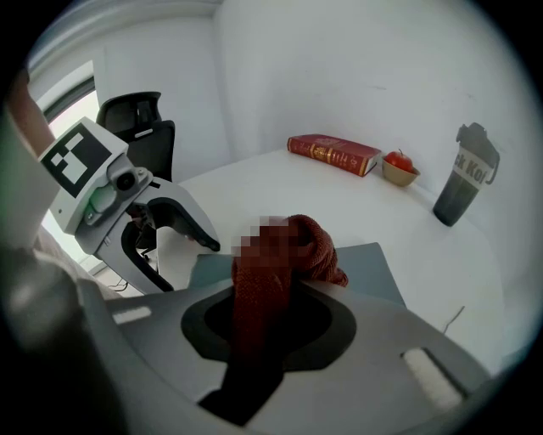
From the viewpoint, the surface at (321,159) is farther than the surface at (157,189) by approximately 9.5 in.
The estimated depth of the cloth at (292,251) from the camera is 3.9 in.
Measured in 3D, the distance from the cloth at (292,251) to the grey cover at (377,267) is 4.1 in.
The camera's distance to the grey cover at (377,267) comes out to 4.4 in.
